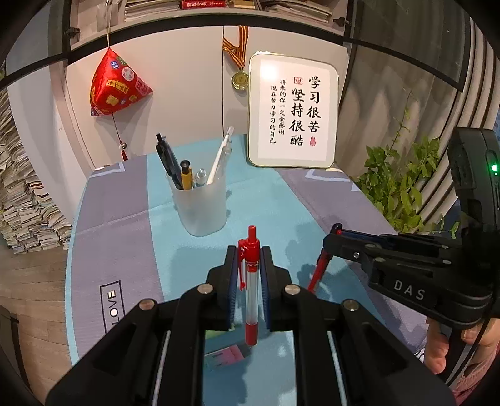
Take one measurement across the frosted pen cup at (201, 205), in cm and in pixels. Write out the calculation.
Physical span ≈ 6.7 cm
Endpoints: (175, 206), (225, 205)
Span in the image = √((225 - 175)² + (206 - 205)²) = 50 px
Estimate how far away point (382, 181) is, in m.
0.532
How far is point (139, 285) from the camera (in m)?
0.208
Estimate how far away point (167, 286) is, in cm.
21.4
